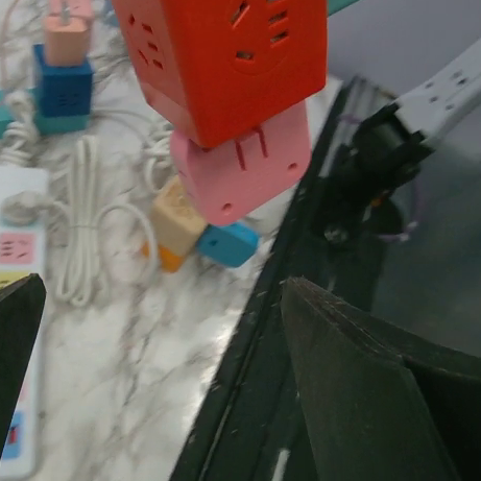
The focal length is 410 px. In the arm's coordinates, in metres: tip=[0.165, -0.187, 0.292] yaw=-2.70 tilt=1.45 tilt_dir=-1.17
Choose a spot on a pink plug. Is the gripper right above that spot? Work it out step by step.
Pink plug: at (231, 178)
Going straight down, the gripper lands at: (92, 413)
Error right in the image: about 0.030 m
Error up in the image: about 0.059 m
Image right, in the arm's axes = (cos(yaw), sin(yaw)) = (cos(-2.70), sin(-2.70)) = (-0.904, -0.427)
Image up, in the arm's axes = (-sin(yaw), cos(yaw)) = (0.427, -0.904)
Move = error right * image right + error up * image up = 0.030 * (-0.904, -0.427) + 0.059 * (0.427, -0.904) = (-0.002, -0.066) m
Goal = tip + move = (0.165, -0.187) + (-0.002, -0.066) = (0.163, -0.253) m
Distance to move = sqrt((-0.002)^2 + (-0.066)^2) = 0.066 m
Lined up (within 0.02 m)? 0.066 >= 0.02, so no
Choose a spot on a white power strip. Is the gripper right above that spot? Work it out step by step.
White power strip: at (3, 251)
Going straight down, the gripper lands at: (92, 413)
Error right in the image: about -0.104 m
Error up in the image: about 0.136 m
Image right, in the arm's axes = (cos(yaw), sin(yaw)) = (cos(-2.70), sin(-2.70)) = (-0.904, -0.427)
Image up, in the arm's axes = (-sin(yaw), cos(yaw)) = (0.427, -0.904)
Move = error right * image right + error up * image up = -0.104 * (-0.904, -0.427) + 0.136 * (0.427, -0.904) = (0.152, -0.079) m
Goal = tip + move = (0.165, -0.187) + (0.152, -0.079) = (0.317, -0.266) m
Distance to move = sqrt(0.152^2 + (-0.079)^2) = 0.171 m
Lined up (within 0.02 m)? 0.171 >= 0.02, so no
